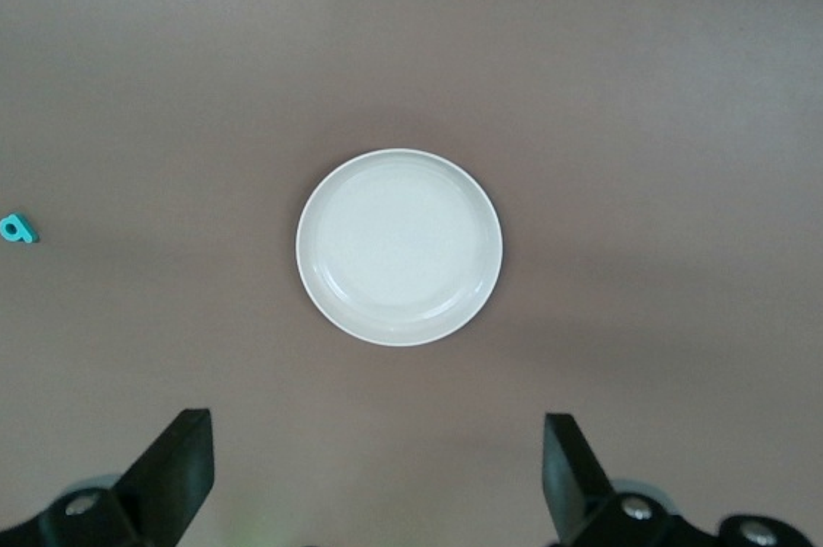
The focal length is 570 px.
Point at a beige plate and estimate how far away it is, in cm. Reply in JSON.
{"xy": [399, 246], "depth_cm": 56.3}
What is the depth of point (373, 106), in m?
0.535
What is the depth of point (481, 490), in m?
0.632
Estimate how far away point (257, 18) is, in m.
0.515
